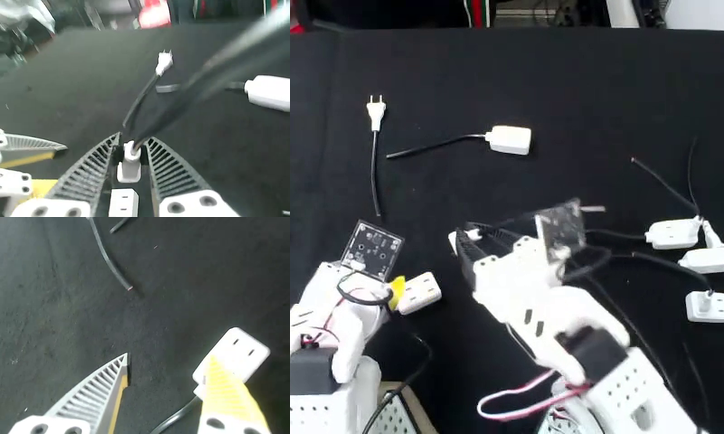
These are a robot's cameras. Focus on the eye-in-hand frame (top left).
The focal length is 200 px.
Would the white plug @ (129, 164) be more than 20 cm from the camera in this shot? no
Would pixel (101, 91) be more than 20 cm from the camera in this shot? yes
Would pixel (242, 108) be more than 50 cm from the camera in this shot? no
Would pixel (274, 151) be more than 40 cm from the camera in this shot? no
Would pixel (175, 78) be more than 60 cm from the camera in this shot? no
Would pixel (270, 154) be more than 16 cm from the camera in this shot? yes
